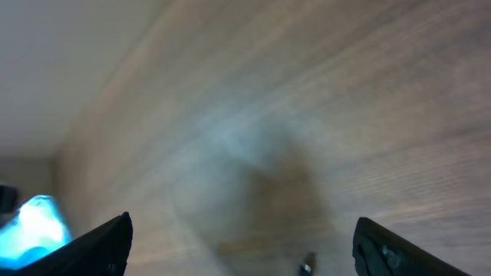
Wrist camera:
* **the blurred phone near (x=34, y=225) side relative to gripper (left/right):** left
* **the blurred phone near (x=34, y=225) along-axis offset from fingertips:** 0.037 meters
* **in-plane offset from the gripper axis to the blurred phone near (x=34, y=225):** left by 0.122 meters / down by 0.036 meters
